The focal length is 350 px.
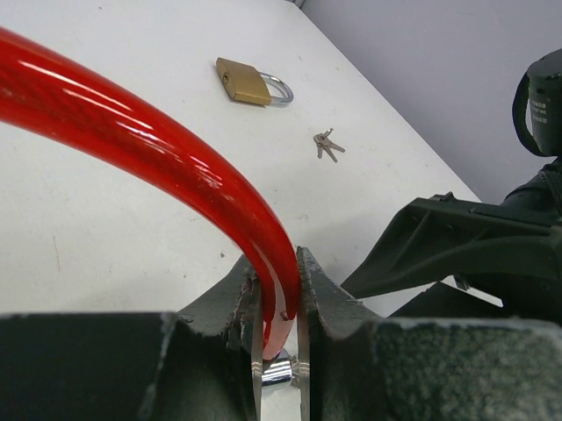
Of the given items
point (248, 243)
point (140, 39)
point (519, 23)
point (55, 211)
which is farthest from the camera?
point (519, 23)

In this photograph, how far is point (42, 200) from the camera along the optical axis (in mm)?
219

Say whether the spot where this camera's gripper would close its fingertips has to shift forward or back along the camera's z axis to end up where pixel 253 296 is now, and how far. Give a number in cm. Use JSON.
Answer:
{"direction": "back", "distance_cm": 5.6}

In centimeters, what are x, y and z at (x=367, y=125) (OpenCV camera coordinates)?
(13.6, -13.9, 54.2)

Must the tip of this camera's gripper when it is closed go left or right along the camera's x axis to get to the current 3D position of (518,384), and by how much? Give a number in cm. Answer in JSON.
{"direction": "right", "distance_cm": 2.1}

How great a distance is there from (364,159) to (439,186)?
0.509 feet

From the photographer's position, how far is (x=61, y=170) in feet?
0.781

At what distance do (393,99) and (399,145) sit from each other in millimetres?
170

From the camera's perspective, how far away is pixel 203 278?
243mm

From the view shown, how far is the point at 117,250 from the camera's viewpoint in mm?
224

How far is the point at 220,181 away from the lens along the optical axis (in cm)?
7.7

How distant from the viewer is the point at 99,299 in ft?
0.660

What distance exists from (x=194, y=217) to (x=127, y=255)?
6.1 centimetres

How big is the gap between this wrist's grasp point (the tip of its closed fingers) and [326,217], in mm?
209

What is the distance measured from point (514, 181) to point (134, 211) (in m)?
0.609

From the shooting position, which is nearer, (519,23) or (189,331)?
(189,331)

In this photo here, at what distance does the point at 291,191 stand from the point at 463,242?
0.181 m

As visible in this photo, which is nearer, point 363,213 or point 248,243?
point 248,243

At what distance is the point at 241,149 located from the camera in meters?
0.351

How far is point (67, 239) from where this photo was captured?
21.3 centimetres

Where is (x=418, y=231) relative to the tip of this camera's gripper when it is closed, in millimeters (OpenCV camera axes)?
(87, -7, 69)

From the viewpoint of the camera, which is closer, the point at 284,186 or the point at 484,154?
the point at 284,186

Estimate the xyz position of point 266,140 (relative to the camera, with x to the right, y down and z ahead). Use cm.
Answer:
(-1.7, -8.1, 38.2)

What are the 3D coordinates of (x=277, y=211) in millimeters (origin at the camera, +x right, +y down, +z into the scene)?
(-3, -2, 322)

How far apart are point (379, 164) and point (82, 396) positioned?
485 mm

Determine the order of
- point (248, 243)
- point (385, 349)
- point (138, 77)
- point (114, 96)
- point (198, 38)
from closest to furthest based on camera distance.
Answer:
point (385, 349) → point (114, 96) → point (248, 243) → point (138, 77) → point (198, 38)

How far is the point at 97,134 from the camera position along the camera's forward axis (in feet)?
0.201
